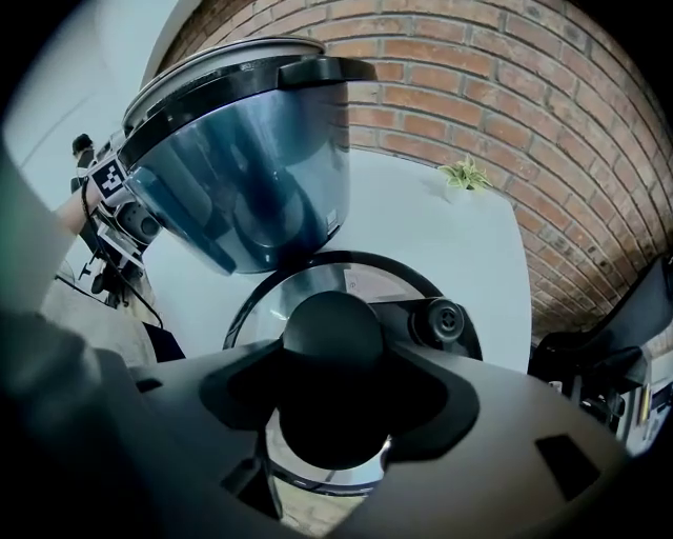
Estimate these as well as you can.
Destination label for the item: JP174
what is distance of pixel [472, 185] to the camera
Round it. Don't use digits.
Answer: Twenty-one centimetres.
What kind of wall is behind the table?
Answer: The wall behind the table is made of brick.
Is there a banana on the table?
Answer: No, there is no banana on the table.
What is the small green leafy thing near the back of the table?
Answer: It is a small potted plant.
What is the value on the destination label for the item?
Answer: JP174
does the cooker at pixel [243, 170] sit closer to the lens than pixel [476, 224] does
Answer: Yes.
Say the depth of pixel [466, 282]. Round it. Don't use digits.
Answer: Eighteen centimetres.
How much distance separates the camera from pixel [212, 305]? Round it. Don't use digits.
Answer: Eighteen centimetres.
